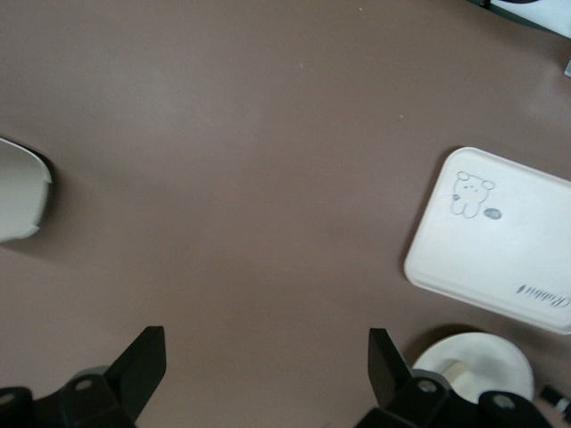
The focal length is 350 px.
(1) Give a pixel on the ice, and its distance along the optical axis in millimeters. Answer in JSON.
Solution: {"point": null, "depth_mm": null}
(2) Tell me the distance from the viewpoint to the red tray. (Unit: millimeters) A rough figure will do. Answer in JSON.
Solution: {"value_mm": null}
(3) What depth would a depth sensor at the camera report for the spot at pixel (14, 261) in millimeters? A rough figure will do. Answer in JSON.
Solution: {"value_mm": 535}
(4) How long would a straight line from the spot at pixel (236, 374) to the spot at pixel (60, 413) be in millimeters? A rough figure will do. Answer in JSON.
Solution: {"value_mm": 505}
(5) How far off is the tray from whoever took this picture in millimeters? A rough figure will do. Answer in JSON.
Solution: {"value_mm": 524}
